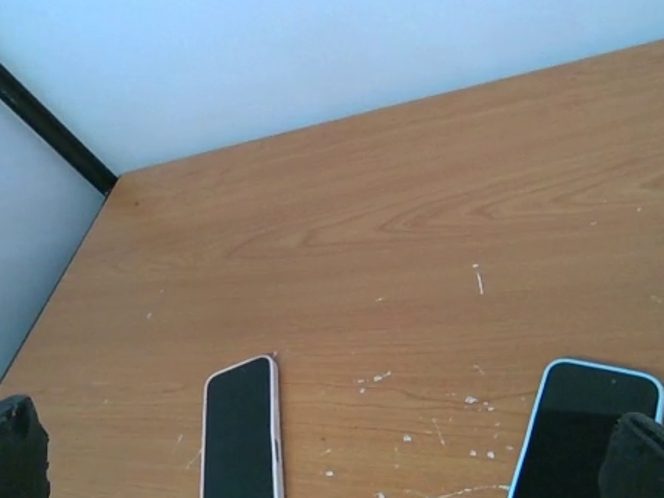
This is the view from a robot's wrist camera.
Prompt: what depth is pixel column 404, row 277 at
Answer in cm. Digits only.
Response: 54.1

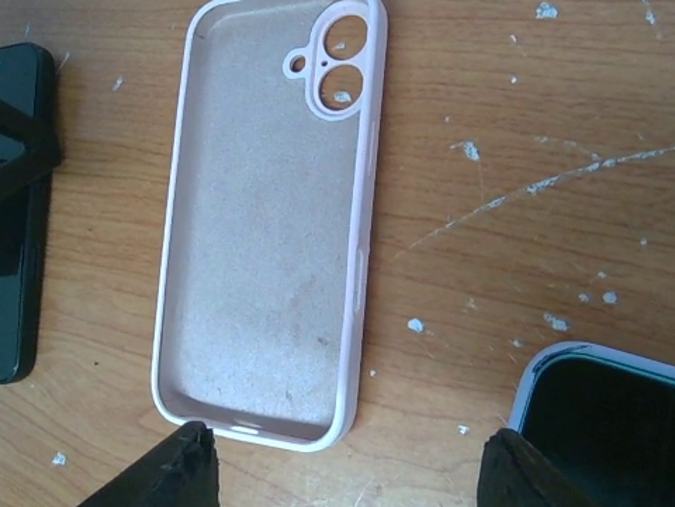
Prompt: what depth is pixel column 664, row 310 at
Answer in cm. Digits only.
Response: 14.3

